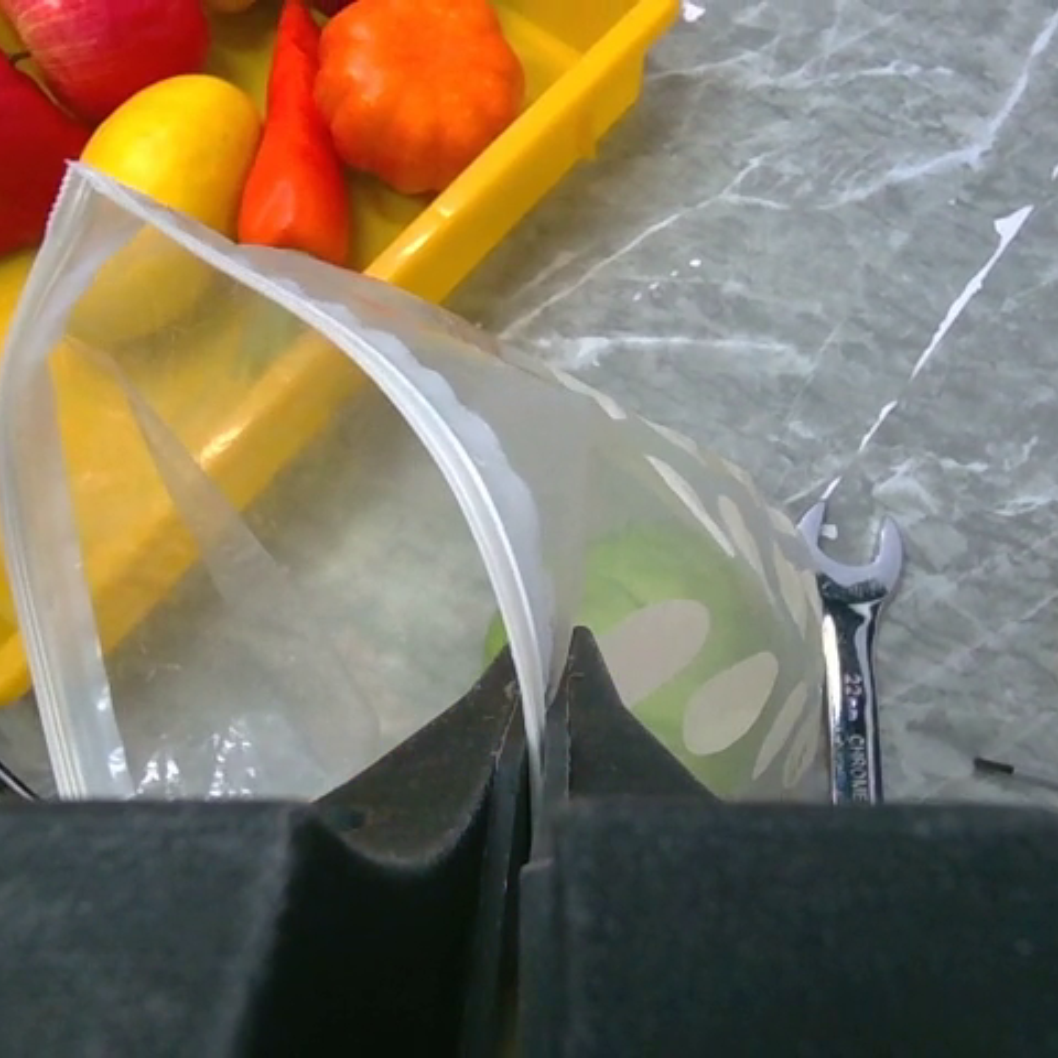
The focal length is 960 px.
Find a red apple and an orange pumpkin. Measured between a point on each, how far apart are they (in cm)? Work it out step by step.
Red apple: pixel (109, 45), depth ≈ 37.3 cm
Orange pumpkin: pixel (419, 82), depth ≈ 36.1 cm
Offset across the image ≈ 12.7 cm
Depth offset = 37.3 − 36.1 = 1.2 cm
Straight-line distance = √(offset across the image² + depth offset²) = √(12.7² + 1.2²) = 12.8 cm
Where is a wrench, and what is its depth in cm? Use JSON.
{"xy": [856, 585], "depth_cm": 35.5}
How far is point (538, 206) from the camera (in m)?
0.414
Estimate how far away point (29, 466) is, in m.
0.163
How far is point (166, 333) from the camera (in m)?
0.176
